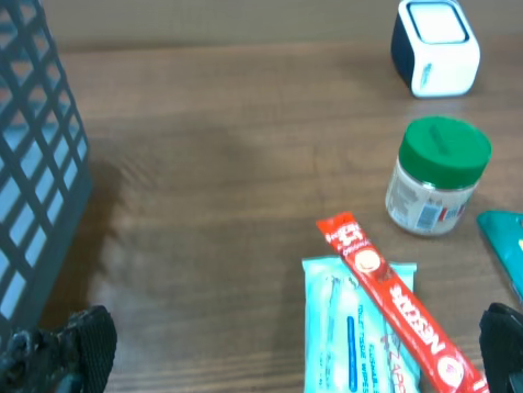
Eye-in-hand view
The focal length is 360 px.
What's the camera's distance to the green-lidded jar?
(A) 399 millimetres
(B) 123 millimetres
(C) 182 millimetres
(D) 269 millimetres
D

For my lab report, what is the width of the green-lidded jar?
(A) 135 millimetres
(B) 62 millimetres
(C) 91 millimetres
B

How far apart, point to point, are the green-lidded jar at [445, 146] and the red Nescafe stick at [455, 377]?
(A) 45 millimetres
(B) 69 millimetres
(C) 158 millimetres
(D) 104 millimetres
C

